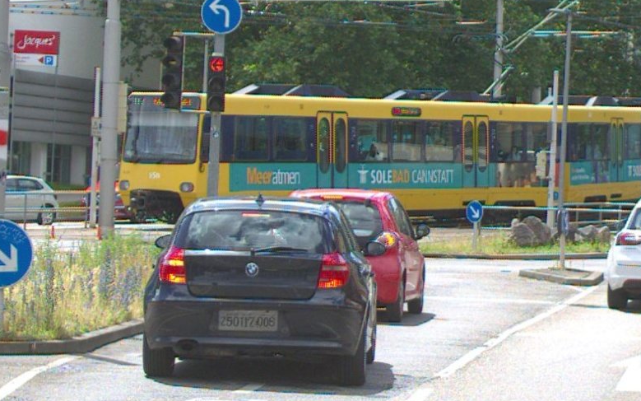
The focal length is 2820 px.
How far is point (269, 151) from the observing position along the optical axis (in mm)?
70921

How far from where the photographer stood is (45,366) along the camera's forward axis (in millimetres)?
21947

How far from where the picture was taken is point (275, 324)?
68.6ft

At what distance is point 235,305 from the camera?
68.4ft

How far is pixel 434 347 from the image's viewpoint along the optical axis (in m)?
26.8

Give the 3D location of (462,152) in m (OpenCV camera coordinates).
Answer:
(4.01, -1.33, 79.41)

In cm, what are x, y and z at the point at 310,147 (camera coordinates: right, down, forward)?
(-25, -137, 7341)

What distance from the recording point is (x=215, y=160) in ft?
230

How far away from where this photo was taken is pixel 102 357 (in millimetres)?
23245

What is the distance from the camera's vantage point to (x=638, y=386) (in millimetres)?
22091

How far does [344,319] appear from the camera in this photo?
824 inches
